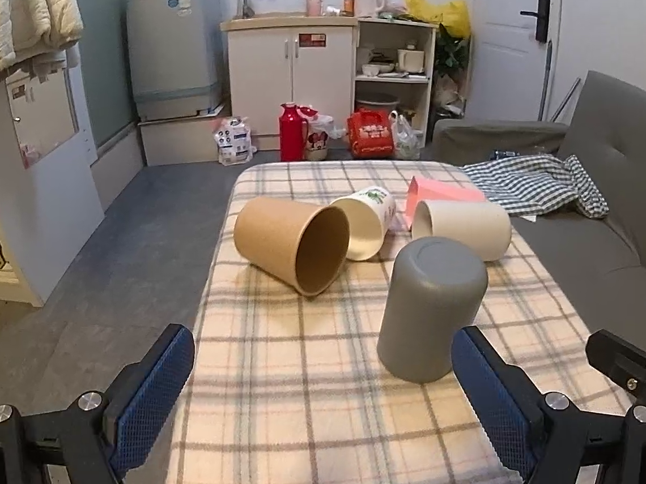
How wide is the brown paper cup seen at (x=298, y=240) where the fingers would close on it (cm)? 7.3 centimetres
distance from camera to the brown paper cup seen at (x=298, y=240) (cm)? 29.3 centimetres
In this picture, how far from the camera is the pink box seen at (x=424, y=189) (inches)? 15.9 inches
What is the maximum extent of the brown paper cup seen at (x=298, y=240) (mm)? 117 millimetres
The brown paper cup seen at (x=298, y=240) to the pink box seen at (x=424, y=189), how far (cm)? 19.0 centimetres
